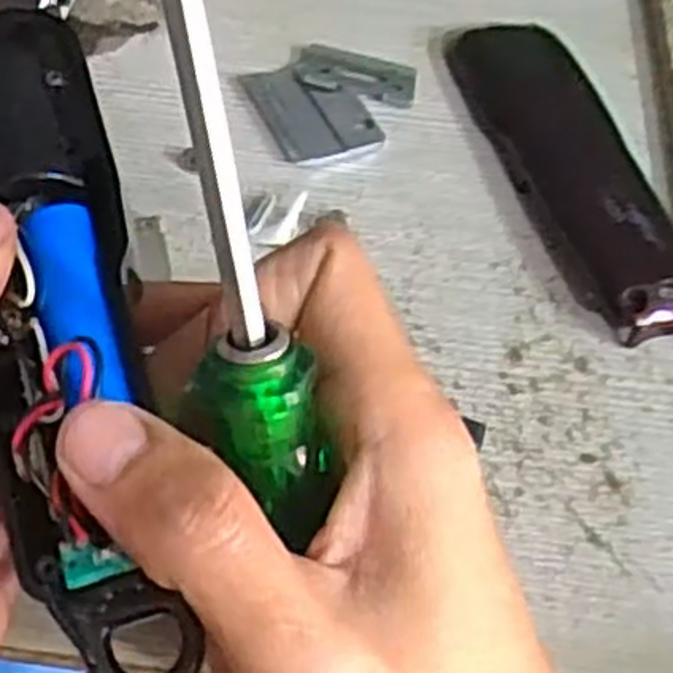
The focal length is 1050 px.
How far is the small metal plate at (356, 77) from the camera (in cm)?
39.2
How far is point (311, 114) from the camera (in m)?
0.371
